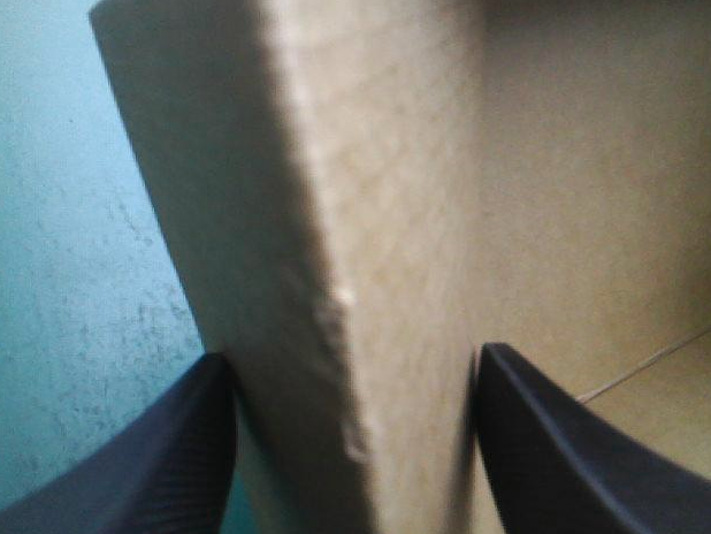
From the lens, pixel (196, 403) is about 0.095 m away.
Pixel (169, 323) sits 0.358 m from the camera.
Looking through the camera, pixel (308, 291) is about 0.070 m away.
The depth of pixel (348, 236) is 0.068 m.
